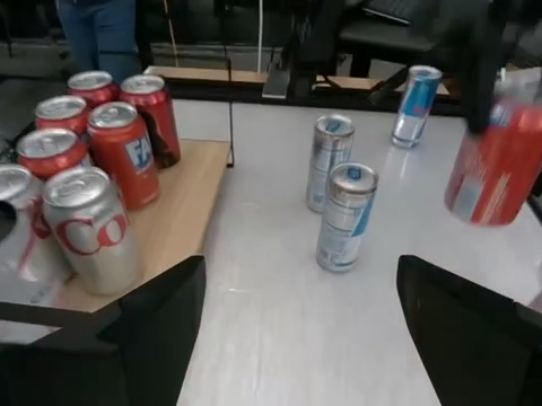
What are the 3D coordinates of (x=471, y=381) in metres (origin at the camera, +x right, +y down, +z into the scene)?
(0.040, 0.036, 0.073)

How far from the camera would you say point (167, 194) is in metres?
0.487

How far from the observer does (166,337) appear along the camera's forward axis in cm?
7.6

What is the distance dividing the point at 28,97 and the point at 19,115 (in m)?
0.278

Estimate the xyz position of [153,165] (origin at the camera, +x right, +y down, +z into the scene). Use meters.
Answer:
(-0.146, -0.047, 0.449)

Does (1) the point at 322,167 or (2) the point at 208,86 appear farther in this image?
(2) the point at 208,86

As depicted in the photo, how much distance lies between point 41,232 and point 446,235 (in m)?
0.489

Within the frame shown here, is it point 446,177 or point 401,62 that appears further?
point 401,62

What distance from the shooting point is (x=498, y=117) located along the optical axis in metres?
0.277

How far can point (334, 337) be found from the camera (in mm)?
391

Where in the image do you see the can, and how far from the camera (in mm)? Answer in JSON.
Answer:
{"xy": [499, 158], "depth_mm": 290}

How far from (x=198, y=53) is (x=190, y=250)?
261.9 centimetres

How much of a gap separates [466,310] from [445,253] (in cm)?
45.6

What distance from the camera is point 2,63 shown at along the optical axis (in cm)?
305.4

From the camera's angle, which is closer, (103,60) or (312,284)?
(312,284)

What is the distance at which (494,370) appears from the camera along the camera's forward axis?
6.7 cm

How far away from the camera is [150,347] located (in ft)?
0.226

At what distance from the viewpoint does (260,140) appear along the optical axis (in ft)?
2.213
